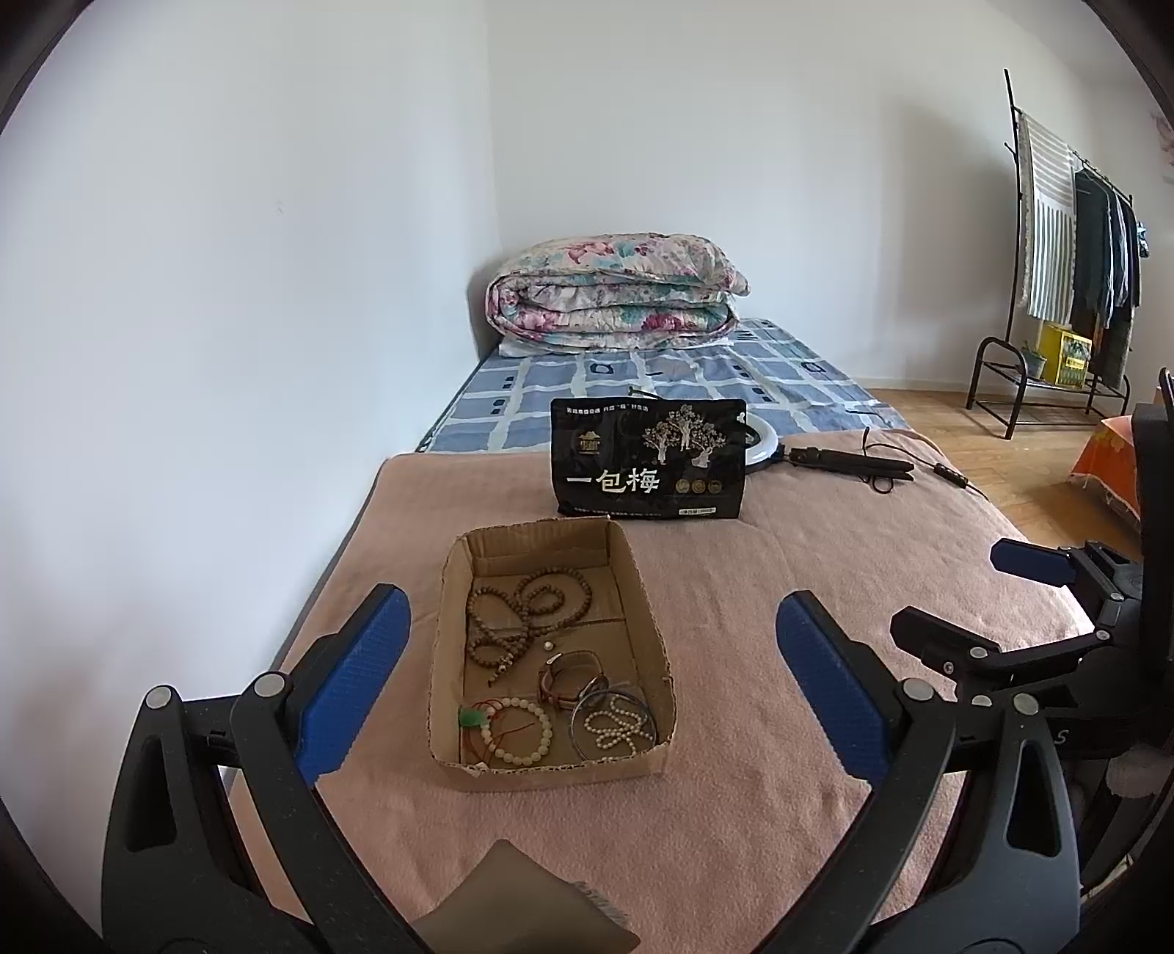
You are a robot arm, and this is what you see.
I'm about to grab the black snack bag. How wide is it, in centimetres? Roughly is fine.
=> Roughly 14 centimeters.
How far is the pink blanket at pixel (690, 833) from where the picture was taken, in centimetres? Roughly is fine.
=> Roughly 23 centimeters.
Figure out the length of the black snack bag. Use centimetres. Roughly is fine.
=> Roughly 23 centimeters.
